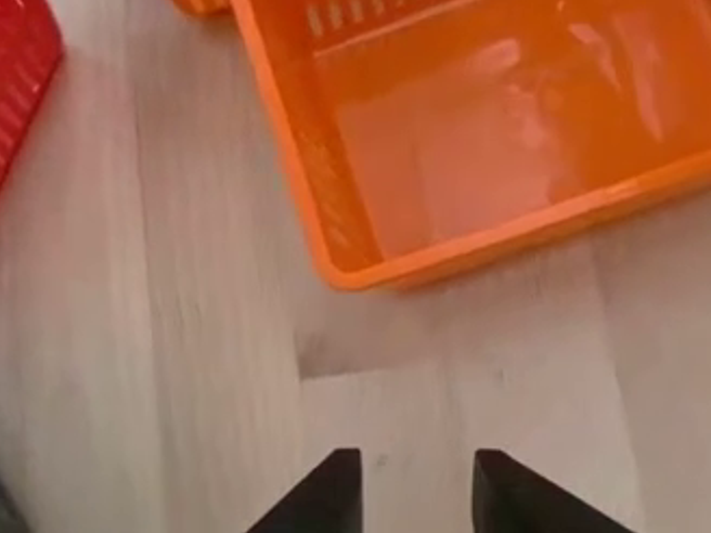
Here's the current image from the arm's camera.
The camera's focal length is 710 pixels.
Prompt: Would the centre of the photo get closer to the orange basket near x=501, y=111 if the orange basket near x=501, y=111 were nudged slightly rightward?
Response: No.

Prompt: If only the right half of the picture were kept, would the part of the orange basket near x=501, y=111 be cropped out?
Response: No.

